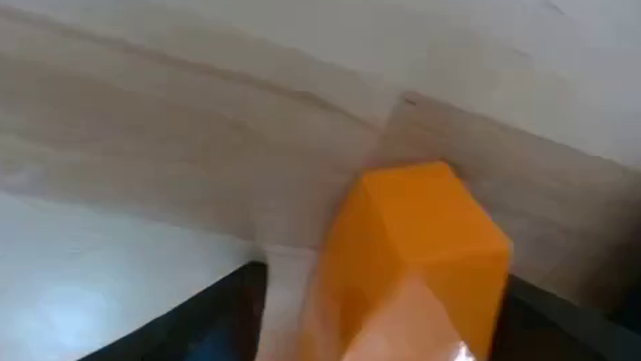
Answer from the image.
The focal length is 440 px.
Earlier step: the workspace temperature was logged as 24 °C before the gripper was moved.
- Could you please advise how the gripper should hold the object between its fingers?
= Grip opposite sides gently but firmly
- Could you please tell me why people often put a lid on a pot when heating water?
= A lid keeps heat in, so the water boils sooner.
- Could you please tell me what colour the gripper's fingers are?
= Black
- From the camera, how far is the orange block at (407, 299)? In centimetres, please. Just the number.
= 7.3
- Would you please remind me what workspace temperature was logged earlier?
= The workspace temperature was logged as 24 °C.
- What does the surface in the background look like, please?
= Pale, wood-patterned surface
